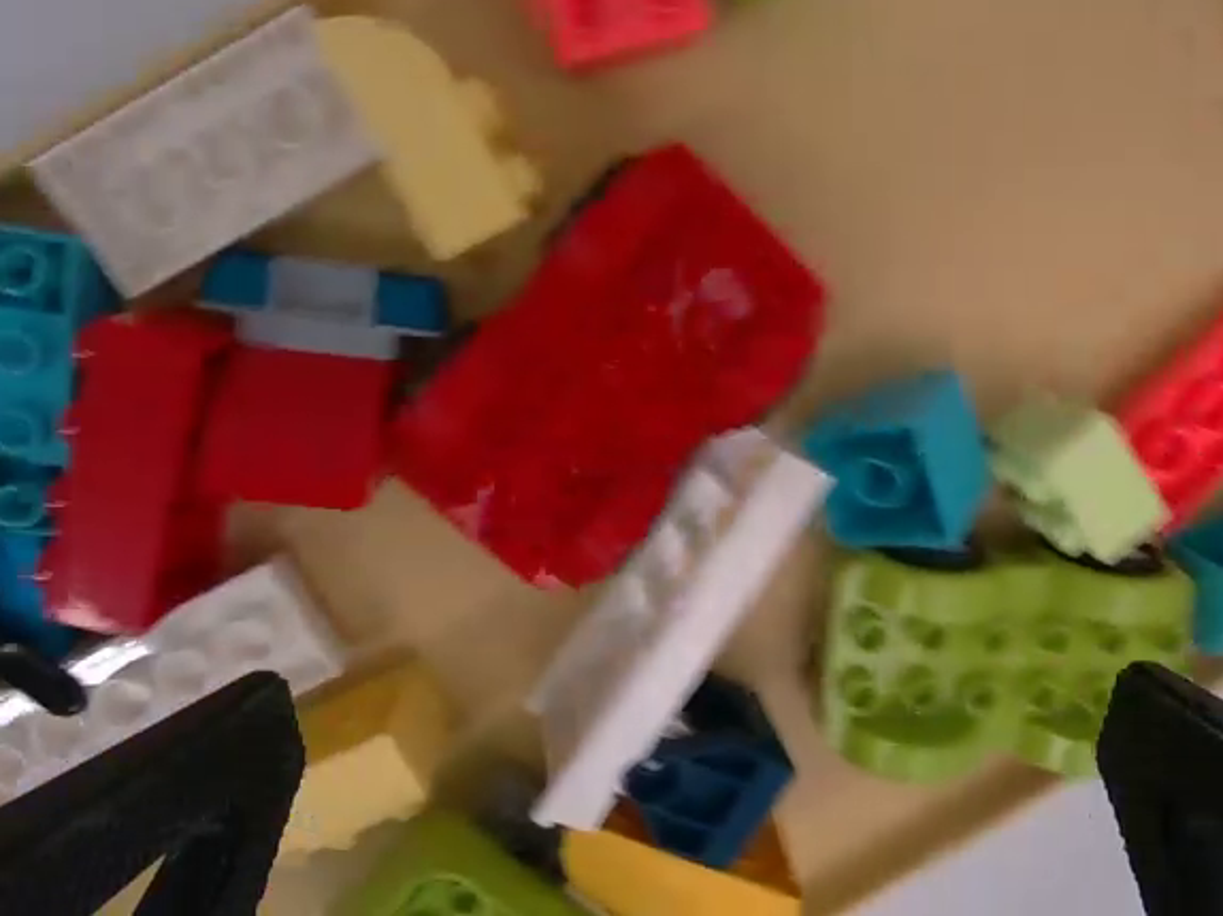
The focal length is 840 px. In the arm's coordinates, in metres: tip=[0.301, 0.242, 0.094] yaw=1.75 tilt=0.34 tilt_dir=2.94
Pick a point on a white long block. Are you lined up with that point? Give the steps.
White long block: at (676, 631)
Going straight down, the gripper lands at: (648, 509)
Offset right in the image ≈ 0.005 m
Offset up in the image ≈ -0.027 m
Image right, in the arm's axes = (cos(yaw), sin(yaw)) = (cos(1.75), sin(1.75)) = (-0.178, 0.984)
Image up, in the arm's axes = (-sin(yaw), cos(yaw)) = (-0.984, -0.178)
Move = offset right × image right + offset up × image up = 0.005 × (-0.178, 0.984) + (-0.027) × (-0.984, -0.178) = (0.026, 0.010) m
New position = tip + move = (0.301, 0.242) + (0.026, 0.010) = (0.327, 0.252) m
Length of the move = √(0.026² + 0.010²) = 0.028 m
Lined up (within 0.02 m)? 0.028 ≥ 0.02, so no
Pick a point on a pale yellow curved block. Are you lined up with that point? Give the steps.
Pale yellow curved block: at (439, 133)
Going straight down, the gripper lands at: (648, 509)
Offset right in the image ≈ -0.040 m
Offset up in the image ≈ 0.079 m
Image right, in the arm's axes = (cos(yaw), sin(yaw)) = (cos(1.75), sin(1.75)) = (-0.178, 0.984)
Image up, in the arm's axes = (-sin(yaw), cos(yaw)) = (-0.984, -0.178)
Move = offset right × image right + offset up × image up = -0.040 × (-0.178, 0.984) + 0.079 × (-0.984, -0.178) = (-0.071, -0.053) m
New position = tip + move = (0.301, 0.242) + (-0.071, -0.053) = (0.230, 0.189) m
Length of the move = √((-0.071)² + (-0.053)²) = 0.089 m
Lined up (within 0.02 m)? 0.089 ≥ 0.02, so no
